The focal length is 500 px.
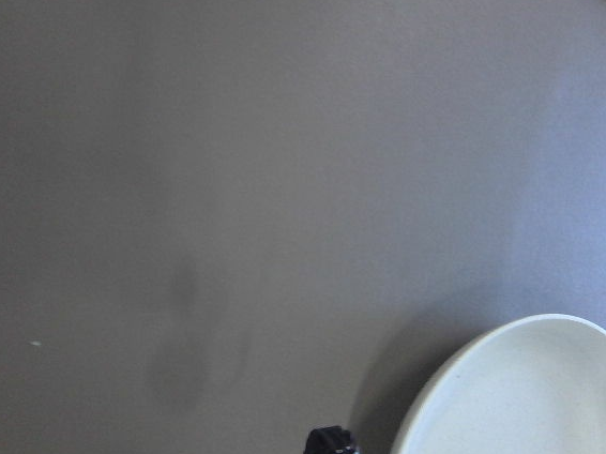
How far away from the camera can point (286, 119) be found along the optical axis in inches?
9.93

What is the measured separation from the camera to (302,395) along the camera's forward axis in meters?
0.255

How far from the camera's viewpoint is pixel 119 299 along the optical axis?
8.76 inches

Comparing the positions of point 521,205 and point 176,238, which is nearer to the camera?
point 176,238

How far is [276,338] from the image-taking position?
250 mm

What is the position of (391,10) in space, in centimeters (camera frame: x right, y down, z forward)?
(4.9, -12.0, 27.6)

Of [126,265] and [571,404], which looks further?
[571,404]

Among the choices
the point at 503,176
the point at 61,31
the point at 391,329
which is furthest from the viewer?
the point at 503,176

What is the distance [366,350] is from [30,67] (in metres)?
0.210

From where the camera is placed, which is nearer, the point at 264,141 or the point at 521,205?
the point at 264,141

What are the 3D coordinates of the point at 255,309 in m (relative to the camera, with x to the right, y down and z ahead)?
(-0.024, 0.041, 0.246)

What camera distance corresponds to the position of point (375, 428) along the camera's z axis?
27.0 cm

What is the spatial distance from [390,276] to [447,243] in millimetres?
42

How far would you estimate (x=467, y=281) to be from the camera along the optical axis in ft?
0.966

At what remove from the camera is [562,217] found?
1.060 ft

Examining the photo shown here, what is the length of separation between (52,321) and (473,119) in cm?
24.8

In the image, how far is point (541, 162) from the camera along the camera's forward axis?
317 millimetres

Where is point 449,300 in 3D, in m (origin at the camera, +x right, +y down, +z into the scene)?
(0.085, 0.043, 0.290)

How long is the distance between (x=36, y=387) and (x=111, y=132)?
115mm

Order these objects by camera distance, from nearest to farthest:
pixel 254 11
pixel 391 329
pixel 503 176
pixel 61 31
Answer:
pixel 61 31, pixel 254 11, pixel 391 329, pixel 503 176

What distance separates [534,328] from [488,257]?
0.047 meters

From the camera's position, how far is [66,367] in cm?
21.5

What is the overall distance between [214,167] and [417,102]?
122mm
